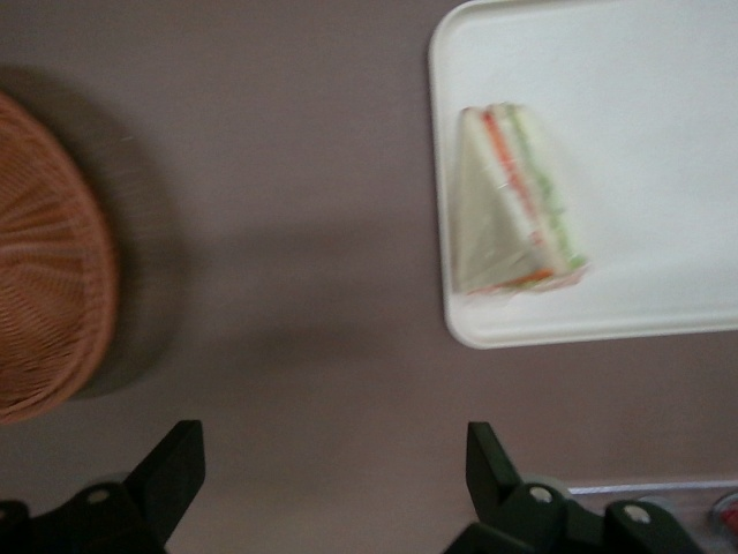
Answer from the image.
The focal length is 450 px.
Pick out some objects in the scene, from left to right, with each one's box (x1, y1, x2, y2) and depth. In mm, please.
brown wicker basket: [0, 93, 118, 422]; 378 mm
white tray: [430, 0, 738, 349]; 330 mm
wrapped sandwich: [452, 104, 586, 293]; 327 mm

